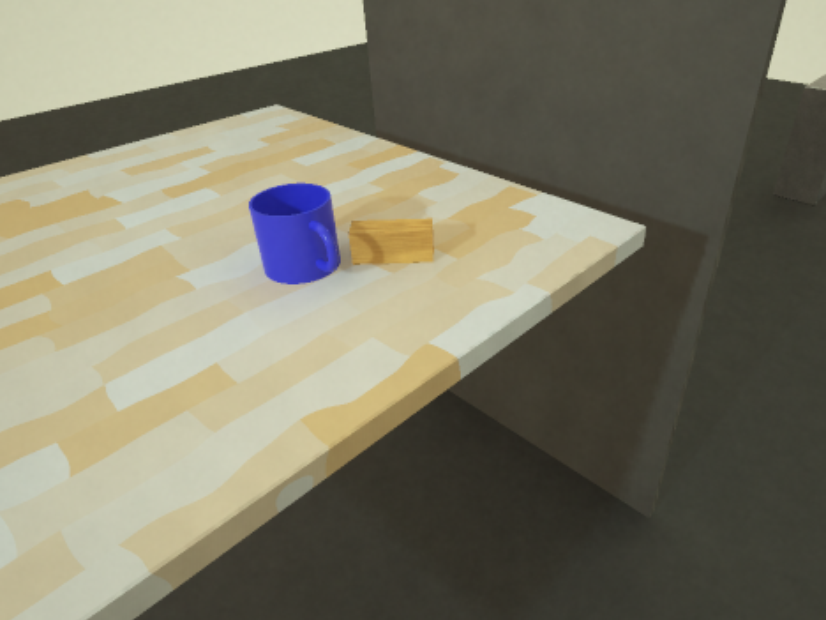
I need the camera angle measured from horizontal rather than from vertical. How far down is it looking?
35 degrees
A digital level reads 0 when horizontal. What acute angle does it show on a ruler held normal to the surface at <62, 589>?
90 degrees
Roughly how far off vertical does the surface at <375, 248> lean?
0 degrees
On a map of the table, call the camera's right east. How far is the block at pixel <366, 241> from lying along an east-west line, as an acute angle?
2 degrees
